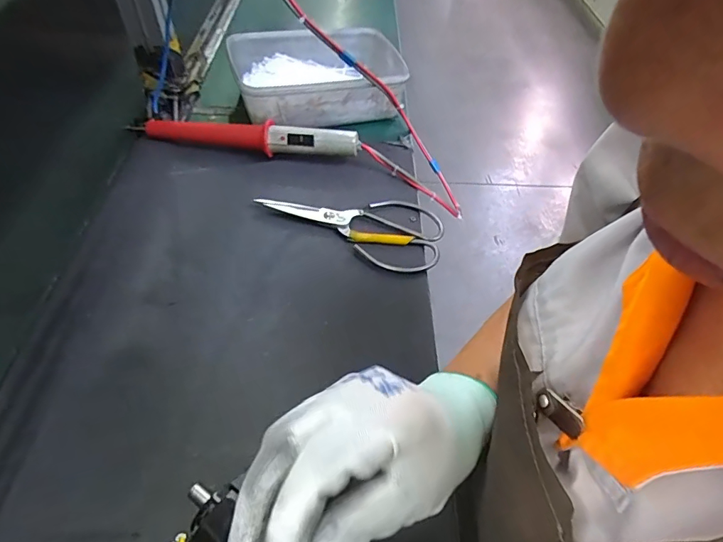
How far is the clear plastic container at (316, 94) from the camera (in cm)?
61.7
